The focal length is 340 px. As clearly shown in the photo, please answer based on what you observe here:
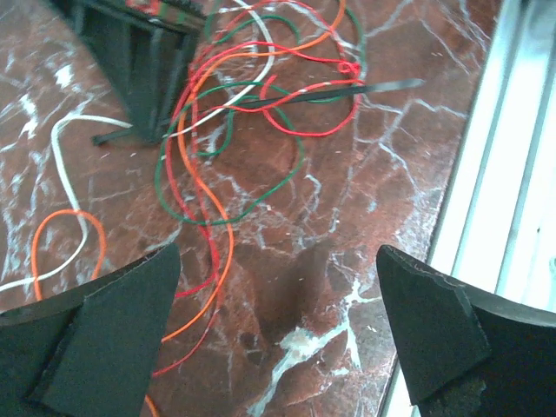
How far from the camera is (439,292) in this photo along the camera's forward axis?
9.4 centimetres

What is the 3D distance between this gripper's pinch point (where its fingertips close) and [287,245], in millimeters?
88

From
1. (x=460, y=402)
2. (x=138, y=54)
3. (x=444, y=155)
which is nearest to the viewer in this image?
(x=460, y=402)

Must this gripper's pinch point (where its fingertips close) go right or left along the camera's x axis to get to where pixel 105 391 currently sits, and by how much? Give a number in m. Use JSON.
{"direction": "left", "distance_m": 0.040}

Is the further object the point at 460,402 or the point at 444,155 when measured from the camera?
the point at 444,155

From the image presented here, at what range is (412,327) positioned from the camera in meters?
0.113

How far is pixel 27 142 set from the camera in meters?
0.275

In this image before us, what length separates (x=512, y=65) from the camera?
252 millimetres

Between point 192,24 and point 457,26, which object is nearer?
point 192,24

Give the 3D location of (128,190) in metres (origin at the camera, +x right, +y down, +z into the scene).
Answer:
(-0.115, -0.014, 0.257)

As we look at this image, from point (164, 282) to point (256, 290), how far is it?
107 millimetres

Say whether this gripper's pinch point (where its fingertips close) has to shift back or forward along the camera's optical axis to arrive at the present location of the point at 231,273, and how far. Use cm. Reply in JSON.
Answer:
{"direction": "forward", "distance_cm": 8.5}

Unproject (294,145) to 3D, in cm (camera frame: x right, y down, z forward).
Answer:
(1.2, -4.8, 25.4)

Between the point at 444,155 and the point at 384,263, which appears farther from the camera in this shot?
the point at 444,155

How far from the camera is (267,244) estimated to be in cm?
23.8

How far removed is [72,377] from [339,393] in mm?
178

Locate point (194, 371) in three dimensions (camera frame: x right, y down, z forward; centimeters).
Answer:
(-5.6, 10.6, 22.2)

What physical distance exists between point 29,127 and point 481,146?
0.354m

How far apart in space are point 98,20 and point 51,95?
0.344 feet

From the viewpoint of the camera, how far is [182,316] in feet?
0.758

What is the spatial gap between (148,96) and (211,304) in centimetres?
14.7

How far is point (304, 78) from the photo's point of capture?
266 millimetres

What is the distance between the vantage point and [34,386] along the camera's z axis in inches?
2.57

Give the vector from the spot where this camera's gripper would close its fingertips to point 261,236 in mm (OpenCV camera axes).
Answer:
(-6, 1, 90)

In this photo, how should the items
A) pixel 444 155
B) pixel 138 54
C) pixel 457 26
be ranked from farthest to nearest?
pixel 457 26 → pixel 444 155 → pixel 138 54

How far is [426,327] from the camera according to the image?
102 millimetres

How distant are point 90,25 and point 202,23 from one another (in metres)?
0.075
